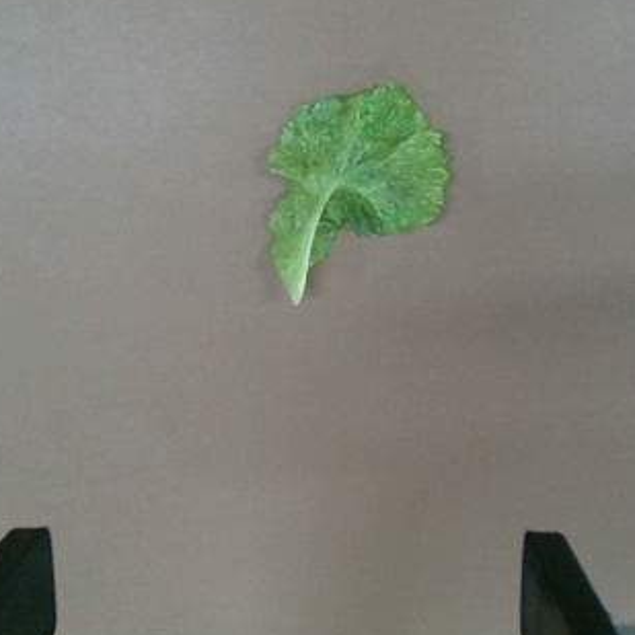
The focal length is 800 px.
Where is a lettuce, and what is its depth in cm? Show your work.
Position in the image: (360, 155)
Opposite edges: (269, 223), (429, 126)
Size in pixels = √((429 − 269)² + (223 − 126)²) = 187 px
True size ≈ 14.0 cm
Distance from the camera = focal length × true size ÷ size in pixels = 800 × 14.0 ÷ 187 = 59.9 cm
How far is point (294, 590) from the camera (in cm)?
67.4
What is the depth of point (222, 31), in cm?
58.3
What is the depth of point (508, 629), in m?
0.686
